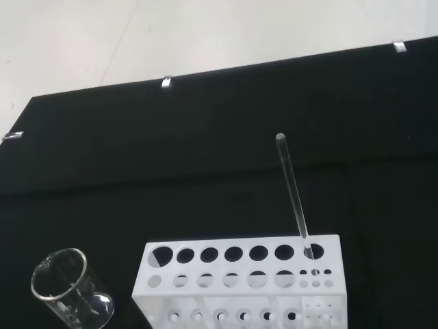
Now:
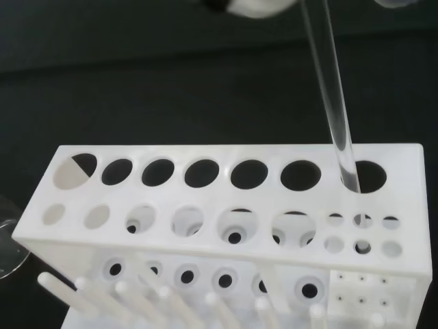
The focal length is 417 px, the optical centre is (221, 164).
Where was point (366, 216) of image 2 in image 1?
[317, 270]
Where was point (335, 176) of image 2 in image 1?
[301, 252]
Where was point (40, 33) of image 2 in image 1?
[82, 158]
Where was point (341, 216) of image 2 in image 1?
[305, 271]
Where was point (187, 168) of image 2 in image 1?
[225, 252]
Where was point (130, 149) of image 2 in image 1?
[190, 243]
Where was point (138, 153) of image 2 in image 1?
[195, 244]
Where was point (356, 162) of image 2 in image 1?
[311, 244]
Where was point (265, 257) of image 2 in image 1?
[273, 293]
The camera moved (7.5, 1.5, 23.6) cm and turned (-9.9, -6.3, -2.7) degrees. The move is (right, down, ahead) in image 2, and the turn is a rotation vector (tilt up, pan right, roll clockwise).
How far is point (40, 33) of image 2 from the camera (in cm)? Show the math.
In image 1: (82, 158)
Lens distortion: small
With the camera's turn undone = (82, 158) rotated by (9.9, 6.3, 2.7) degrees = (131, 81)
Disparity in x = 131 - 40 = 91 px
Pixels from centre = 131 - 221 = -90 px
Depth = (focal length × move right - pixels from centre × move ahead) / disparity = (417 × 7.5 - (-90) × 23.6) / 91 = (3127.5 - (-2124)) / 91 = 5251.5 / 91 = 57.7 cm
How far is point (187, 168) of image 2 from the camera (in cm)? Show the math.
In image 1: (225, 252)
Lens distortion: small
With the camera's turn undone = (225, 252) rotated by (9.9, 6.3, 2.7) degrees = (268, 180)
Disparity in x = 268 - 187 = 81 px
Pixels from centre = 268 - 221 = 47 px
Depth = (focal length × move right - pixels from centre × move ahead) / disparity = (417 × 7.5 - 47 × 23.6) / 81 = (3127.5 - 1109.2) / 81 = 2018.3 / 81 = 24.9 cm
